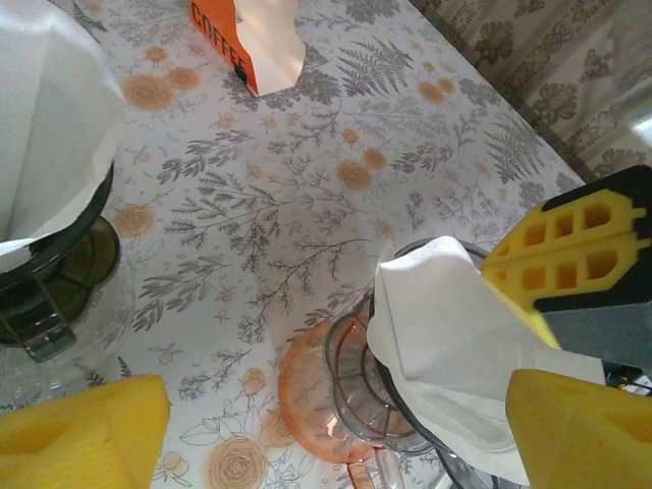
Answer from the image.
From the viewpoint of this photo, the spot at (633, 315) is 0.117 meters away.
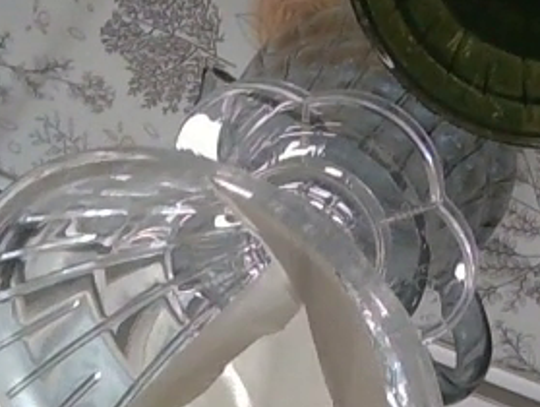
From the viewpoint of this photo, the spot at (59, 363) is 0.146 meters away.
